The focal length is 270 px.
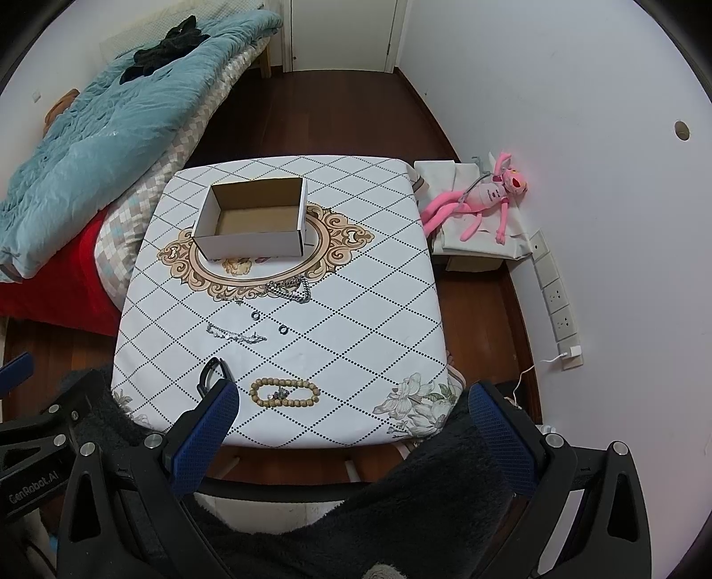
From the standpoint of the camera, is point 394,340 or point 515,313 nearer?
point 394,340

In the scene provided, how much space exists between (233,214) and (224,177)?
0.418 feet

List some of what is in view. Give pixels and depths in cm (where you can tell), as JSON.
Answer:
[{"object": "open empty cardboard box", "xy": [254, 218], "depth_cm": 46.8}, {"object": "table", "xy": [378, 276], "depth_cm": 44.5}, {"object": "pink plush toy", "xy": [481, 201], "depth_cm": 81.6}, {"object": "wooden bead bracelet", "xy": [285, 392]}, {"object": "black wristband", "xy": [212, 373]}, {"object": "thin silver bracelet", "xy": [236, 336]}]

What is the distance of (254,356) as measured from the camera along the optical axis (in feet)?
1.246

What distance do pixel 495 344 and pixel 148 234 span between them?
107.0cm

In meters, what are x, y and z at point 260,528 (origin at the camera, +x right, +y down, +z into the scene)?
(-0.137, 0.333, 0.286)

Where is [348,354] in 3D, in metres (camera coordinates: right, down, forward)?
(-0.008, 0.074, 0.393)

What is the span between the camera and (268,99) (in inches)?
55.68

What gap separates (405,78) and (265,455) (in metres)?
2.446

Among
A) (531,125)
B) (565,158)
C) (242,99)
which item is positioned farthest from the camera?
(242,99)

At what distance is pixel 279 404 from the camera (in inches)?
13.90

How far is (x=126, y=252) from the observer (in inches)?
16.89

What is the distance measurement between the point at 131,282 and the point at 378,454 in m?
0.779

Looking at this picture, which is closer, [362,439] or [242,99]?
[362,439]

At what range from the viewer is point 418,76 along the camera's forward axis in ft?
4.468

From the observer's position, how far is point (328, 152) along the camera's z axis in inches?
47.15

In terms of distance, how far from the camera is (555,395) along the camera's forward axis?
66.3 centimetres

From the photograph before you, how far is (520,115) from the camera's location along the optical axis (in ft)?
2.095
